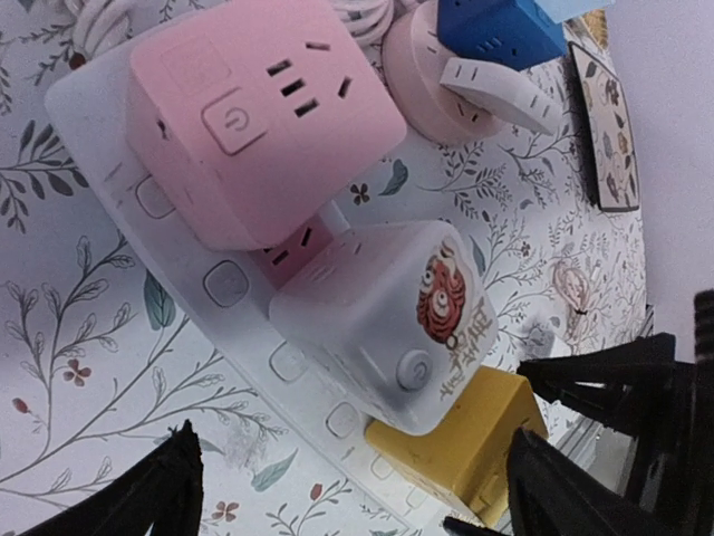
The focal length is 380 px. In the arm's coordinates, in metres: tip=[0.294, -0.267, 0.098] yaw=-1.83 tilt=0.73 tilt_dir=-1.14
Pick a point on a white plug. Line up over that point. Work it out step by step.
White plug: at (492, 86)
Going straight down, the gripper lands at: (266, 390)
Error right in the image: about 0.095 m
Error up in the image: about 0.137 m
Image right, in the arm's axes = (cos(yaw), sin(yaw)) = (cos(-1.83), sin(-1.83)) = (-0.256, -0.967)
Image up, in the arm's axes = (-sin(yaw), cos(yaw)) = (0.967, -0.256)
Move = error right * image right + error up * image up = 0.095 * (-0.256, -0.967) + 0.137 * (0.967, -0.256) = (0.108, -0.127) m
Target = tip + move = (0.294, -0.267) + (0.108, -0.127) = (0.402, -0.394) m
Length of the move = sqrt(0.108^2 + (-0.127)^2) = 0.167 m
Lined up before moving (within 0.02 m)? 0.167 >= 0.02, so no
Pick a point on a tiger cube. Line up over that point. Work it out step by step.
Tiger cube: at (391, 309)
Going straight down, the gripper lands at: (266, 390)
Error right in the image: about 0.015 m
Error up in the image: about 0.038 m
Image right, in the arm's axes = (cos(yaw), sin(yaw)) = (cos(-1.83), sin(-1.83)) = (-0.256, -0.967)
Image up, in the arm's axes = (-sin(yaw), cos(yaw)) = (0.967, -0.256)
Move = error right * image right + error up * image up = 0.015 * (-0.256, -0.967) + 0.038 * (0.967, -0.256) = (0.033, -0.024) m
Target = tip + move = (0.294, -0.267) + (0.033, -0.024) = (0.327, -0.291) m
Length of the move = sqrt(0.033^2 + (-0.024)^2) = 0.041 m
Lined up before moving (within 0.02 m)? 0.041 >= 0.02, so no
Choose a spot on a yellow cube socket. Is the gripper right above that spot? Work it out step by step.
Yellow cube socket: at (454, 462)
Going straight down, the gripper lands at: (266, 390)
Error right in the image: about 0.054 m
Error up in the image: about -0.027 m
Image right, in the arm's axes = (cos(yaw), sin(yaw)) = (cos(-1.83), sin(-1.83)) = (-0.256, -0.967)
Image up, in the arm's axes = (-sin(yaw), cos(yaw)) = (0.967, -0.256)
Move = error right * image right + error up * image up = 0.054 * (-0.256, -0.967) + (-0.027) * (0.967, -0.256) = (-0.040, -0.045) m
Target = tip + move = (0.294, -0.267) + (-0.040, -0.045) = (0.254, -0.312) m
Length of the move = sqrt((-0.040)^2 + (-0.045)^2) = 0.060 m
Lined up (within 0.02 m)? 0.060 >= 0.02, so no
